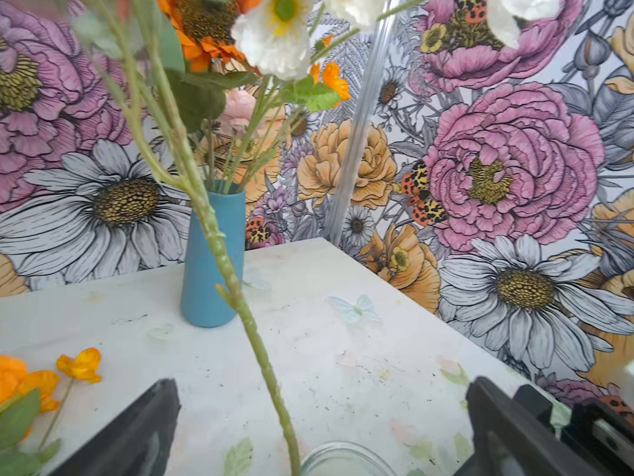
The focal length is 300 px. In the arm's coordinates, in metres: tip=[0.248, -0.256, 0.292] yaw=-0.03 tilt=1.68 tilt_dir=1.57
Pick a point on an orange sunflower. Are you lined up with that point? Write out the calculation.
Orange sunflower: at (203, 19)
Spot straight below the gripper: below the picture
Gap right in the picture ≈ -0.123 m
Gap up in the picture ≈ 0.203 m
Picture right, in the arm's axes = (cos(yaw), sin(yaw)) = (cos(-0.03), sin(-0.03)) = (1.000, -0.030)
Picture up, in the arm's axes = (-sin(yaw), cos(yaw)) = (0.030, 1.000)
Move = gap right × picture right + gap up × picture up = -0.123 × (1.000, -0.030) + 0.203 × (0.030, 1.000) = (-0.117, 0.207) m
Target = tip + move = (0.248, -0.256) + (-0.117, 0.207) = (0.131, -0.049) m
Distance to move = √((-0.117)² + 0.207²) = 0.238 m
Lined up (within 0.02 m)? 0.238 ≥ 0.02, so no
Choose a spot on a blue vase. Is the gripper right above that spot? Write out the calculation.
Blue vase: at (206, 311)
Spot straight below the gripper: below the picture
Gap right in the picture ≈ -0.130 m
Gap up in the picture ≈ 0.333 m
Picture right, in the arm's axes = (cos(yaw), sin(yaw)) = (cos(-0.03), sin(-0.03)) = (1.000, -0.030)
Picture up, in the arm's axes = (-sin(yaw), cos(yaw)) = (0.030, 1.000)
Move = gap right × picture right + gap up × picture up = -0.130 × (1.000, -0.030) + 0.333 × (0.030, 1.000) = (-0.120, 0.337) m
Target = tip + move = (0.248, -0.256) + (-0.120, 0.337) = (0.128, 0.081) m
Distance to move = √((-0.120)² + 0.337²) = 0.358 m
Lined up (within 0.02 m)? 0.358 ≥ 0.02, so no
